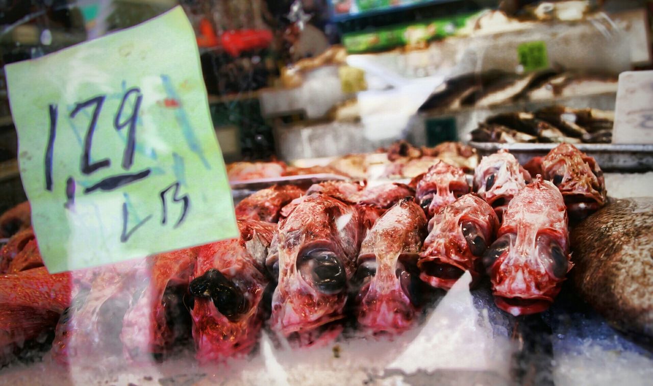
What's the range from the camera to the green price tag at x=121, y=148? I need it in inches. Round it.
13 inches.
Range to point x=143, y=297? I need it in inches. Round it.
14 inches.
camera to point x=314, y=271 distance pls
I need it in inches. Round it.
12 inches.
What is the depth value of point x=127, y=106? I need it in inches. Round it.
12 inches.
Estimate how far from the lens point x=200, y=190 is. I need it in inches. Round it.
12 inches.
